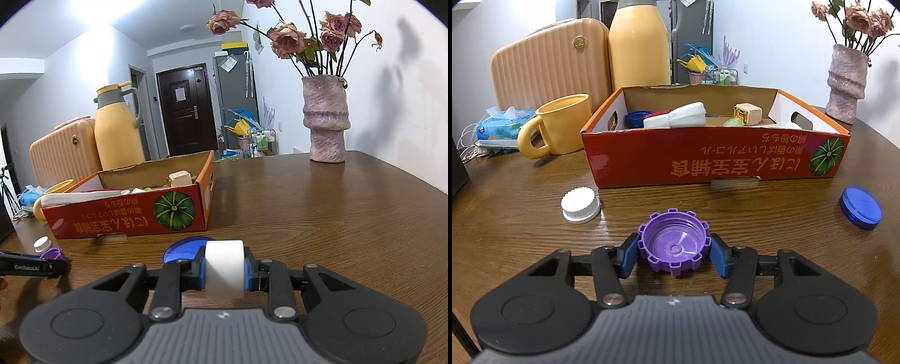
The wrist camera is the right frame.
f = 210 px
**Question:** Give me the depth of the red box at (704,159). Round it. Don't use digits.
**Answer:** eight inches

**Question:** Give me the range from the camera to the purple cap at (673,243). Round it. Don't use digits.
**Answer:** six inches

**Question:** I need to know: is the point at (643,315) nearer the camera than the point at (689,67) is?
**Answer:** yes

